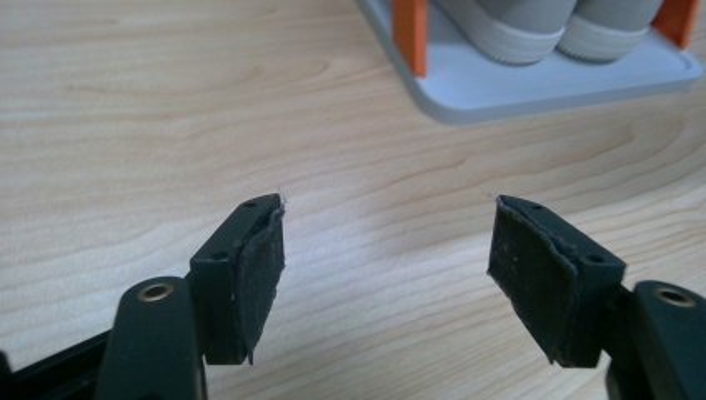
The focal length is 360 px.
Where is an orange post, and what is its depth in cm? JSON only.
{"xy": [415, 45], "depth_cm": 20.7}
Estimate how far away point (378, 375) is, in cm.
13.5
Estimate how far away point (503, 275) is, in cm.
9.7
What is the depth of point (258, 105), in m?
0.20
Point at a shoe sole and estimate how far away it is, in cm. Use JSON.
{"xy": [596, 44], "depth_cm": 24.1}
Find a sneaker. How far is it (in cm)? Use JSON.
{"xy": [608, 22], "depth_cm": 23.2}
